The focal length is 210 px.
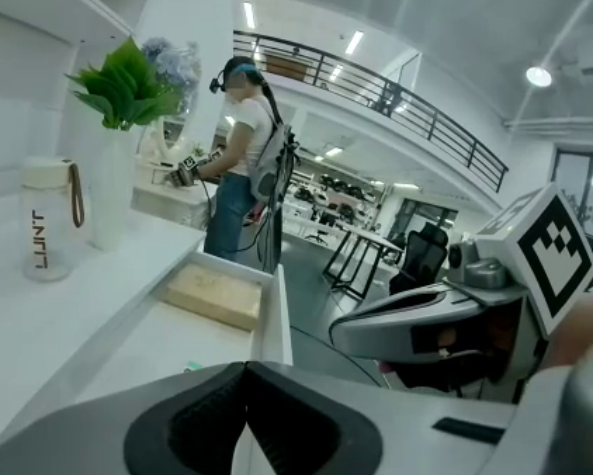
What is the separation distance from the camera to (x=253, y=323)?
430mm

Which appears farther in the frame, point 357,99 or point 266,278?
point 357,99

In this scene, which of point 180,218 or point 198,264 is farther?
point 180,218

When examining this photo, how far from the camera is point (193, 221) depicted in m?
0.95

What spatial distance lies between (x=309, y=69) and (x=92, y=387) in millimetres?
5047

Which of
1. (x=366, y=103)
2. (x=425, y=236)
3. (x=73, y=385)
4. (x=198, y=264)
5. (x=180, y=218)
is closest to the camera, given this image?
(x=73, y=385)

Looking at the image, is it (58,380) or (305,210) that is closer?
(58,380)

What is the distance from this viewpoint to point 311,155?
15.541 feet

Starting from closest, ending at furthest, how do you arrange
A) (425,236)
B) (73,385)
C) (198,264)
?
(73,385) < (198,264) < (425,236)

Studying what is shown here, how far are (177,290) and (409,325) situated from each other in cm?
43.1

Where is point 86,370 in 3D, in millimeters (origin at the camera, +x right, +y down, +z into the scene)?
(-267, 175, 157)

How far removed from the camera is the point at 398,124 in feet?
13.17

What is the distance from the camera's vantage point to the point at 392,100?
13.545 ft

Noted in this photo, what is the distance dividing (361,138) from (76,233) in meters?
4.80

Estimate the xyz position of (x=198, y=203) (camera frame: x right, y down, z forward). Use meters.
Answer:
(-0.461, -0.176, 0.948)

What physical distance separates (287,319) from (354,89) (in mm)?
4991

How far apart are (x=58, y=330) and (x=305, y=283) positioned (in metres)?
2.38

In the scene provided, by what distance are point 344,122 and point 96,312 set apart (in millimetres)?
4549

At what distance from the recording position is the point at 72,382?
0.416 feet

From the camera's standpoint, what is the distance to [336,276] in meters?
2.84

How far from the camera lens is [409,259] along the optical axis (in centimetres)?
206.3

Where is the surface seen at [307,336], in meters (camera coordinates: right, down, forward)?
(0.105, 0.753, 1.551)

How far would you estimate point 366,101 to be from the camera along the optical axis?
13.456ft
